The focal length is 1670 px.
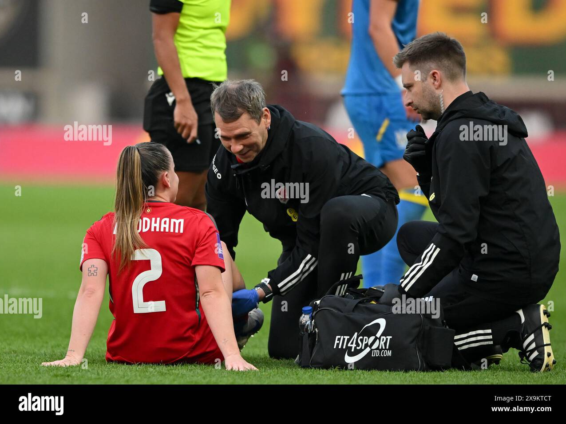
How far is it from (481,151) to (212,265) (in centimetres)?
125

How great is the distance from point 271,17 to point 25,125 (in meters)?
7.86

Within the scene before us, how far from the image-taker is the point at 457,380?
6.64 meters

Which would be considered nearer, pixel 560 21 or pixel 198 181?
pixel 198 181

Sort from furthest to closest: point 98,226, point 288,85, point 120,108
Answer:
point 120,108
point 288,85
point 98,226

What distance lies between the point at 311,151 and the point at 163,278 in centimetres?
147

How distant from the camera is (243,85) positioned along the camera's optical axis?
7918mm

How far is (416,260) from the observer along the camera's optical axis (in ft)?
24.4

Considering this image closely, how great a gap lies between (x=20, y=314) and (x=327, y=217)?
3690mm

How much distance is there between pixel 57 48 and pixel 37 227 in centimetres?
3396

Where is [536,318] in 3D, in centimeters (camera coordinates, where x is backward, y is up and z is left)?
(-765, -49, -116)

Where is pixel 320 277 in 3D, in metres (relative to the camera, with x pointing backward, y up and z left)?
(-8.26, -0.33, -0.19)

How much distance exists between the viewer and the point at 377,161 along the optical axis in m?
11.1

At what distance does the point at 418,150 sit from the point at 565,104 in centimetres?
4045

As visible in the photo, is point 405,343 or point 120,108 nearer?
point 405,343

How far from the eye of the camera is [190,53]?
10.5 m

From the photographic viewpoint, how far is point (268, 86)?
46875mm

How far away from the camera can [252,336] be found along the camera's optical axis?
10.4 meters

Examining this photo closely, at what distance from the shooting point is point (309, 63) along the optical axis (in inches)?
1892

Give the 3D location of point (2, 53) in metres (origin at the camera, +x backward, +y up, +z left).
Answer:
(-51.60, 4.88, 8.65)

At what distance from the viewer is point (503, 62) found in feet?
158
